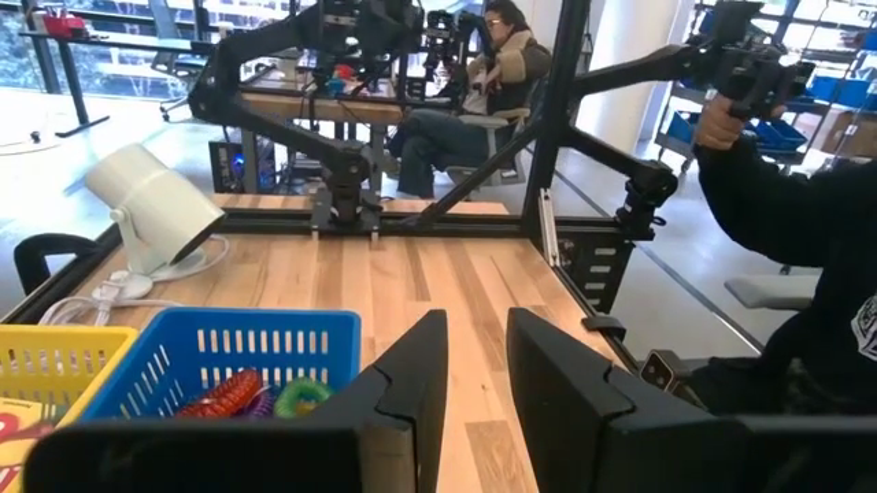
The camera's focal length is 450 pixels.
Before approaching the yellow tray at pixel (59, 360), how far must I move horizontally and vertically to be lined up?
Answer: left 210 mm, down 77 mm
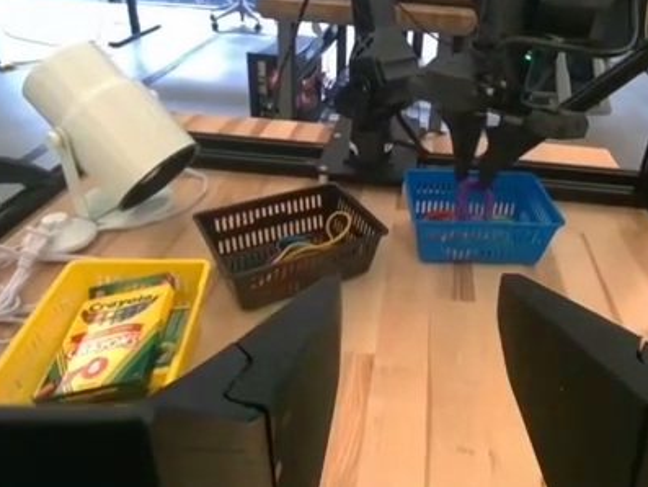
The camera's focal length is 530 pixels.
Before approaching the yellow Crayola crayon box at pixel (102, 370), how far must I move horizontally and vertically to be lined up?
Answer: left 194 mm, down 165 mm
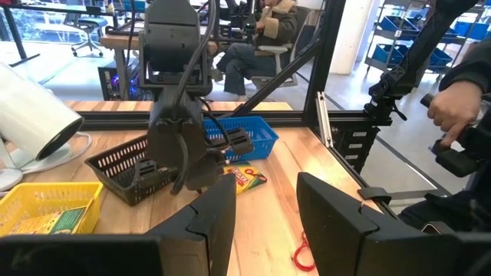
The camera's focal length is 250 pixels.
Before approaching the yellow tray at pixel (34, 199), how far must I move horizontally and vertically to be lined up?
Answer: left 302 mm, down 136 mm
